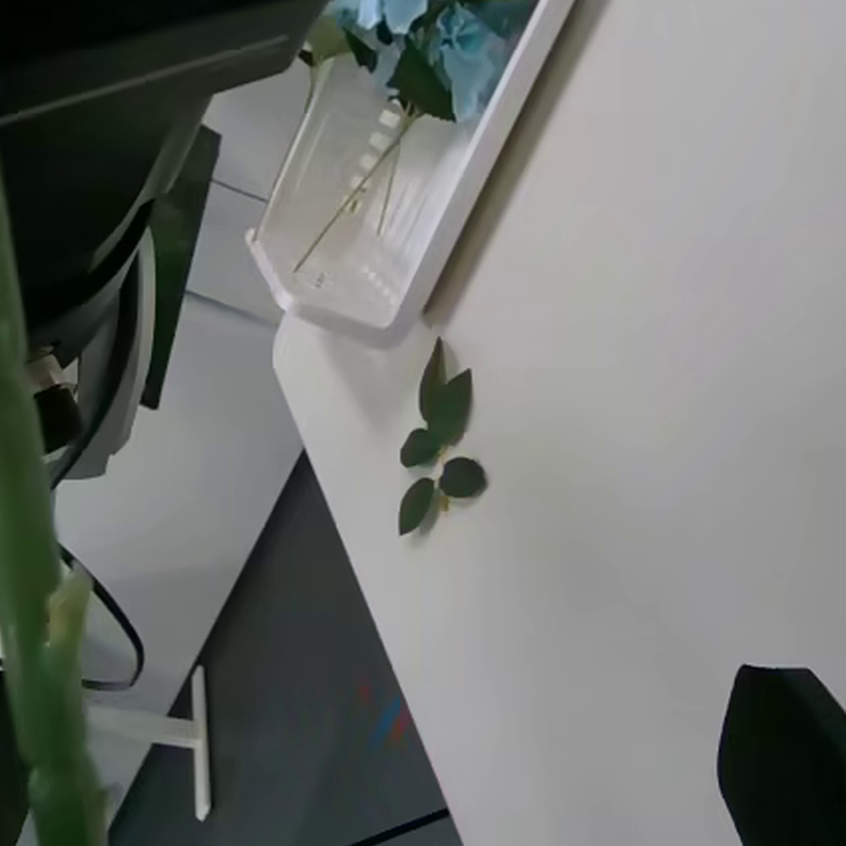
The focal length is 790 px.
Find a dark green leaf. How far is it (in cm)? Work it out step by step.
Location: (417, 500)
Endpoints: (401, 534), (429, 479)
Span in pixels = √((429 − 401)² + (534 − 479)²) = 62 px
Real span ≈ 4.5 cm
Depth = focal length × real span / span in pixels = 790 × 4.5 / 62 = 57.3 cm
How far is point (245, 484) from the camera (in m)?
2.863
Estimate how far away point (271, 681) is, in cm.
250.1
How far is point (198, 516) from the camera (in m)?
2.863
